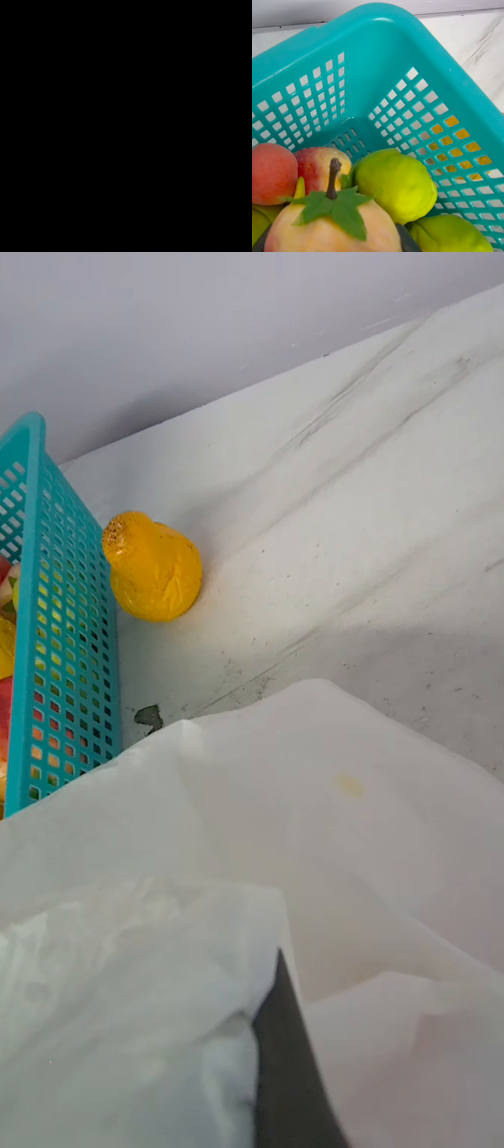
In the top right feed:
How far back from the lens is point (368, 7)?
Somewhere near 12.7 cm.
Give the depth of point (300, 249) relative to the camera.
It's 5.8 cm away.
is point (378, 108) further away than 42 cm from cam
No.
